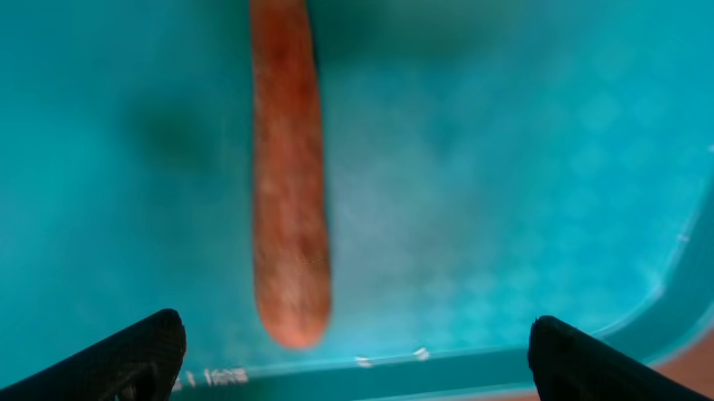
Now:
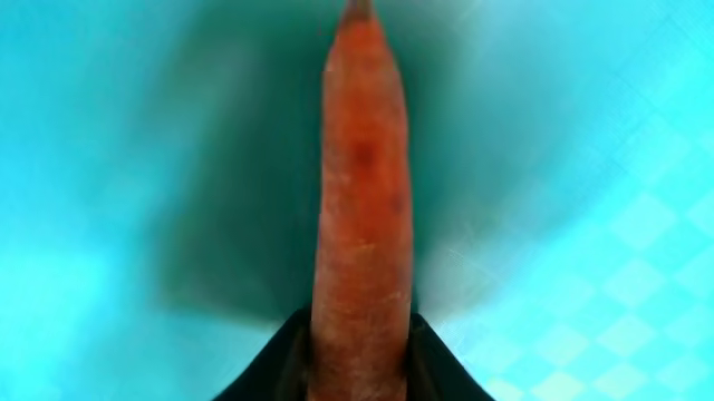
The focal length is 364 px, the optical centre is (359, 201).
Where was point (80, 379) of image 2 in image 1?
[77, 234]
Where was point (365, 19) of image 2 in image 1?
out of view
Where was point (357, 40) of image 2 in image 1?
out of view
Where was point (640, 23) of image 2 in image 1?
out of view
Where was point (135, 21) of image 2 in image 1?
out of view
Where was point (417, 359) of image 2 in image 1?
on the gripper
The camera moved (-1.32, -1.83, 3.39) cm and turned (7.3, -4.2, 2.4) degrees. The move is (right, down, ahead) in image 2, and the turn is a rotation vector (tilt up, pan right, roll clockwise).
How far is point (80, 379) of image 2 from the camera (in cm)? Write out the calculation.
In image 1: (77, 234)
Lens distortion: small
Without the rotation = (77, 234) rotated by (-7.3, 4.2, -2.4) degrees = (115, 290)
Shift in y = 290 - 379 = -89 px
Pixels from centre = 290 - 201 = 89 px
Depth = (focal length · move down - pixels from centre · move ahead) / shift = (364 · (-1.83) - 89 · 3.39) / (-89) = (-666.12 - 301.71) / (-89) = -967.83 / (-89) = 10.9 cm
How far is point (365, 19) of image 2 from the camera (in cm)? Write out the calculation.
In image 1: out of view, so can't triangulate
Estimated depth ≈ 6.5 cm
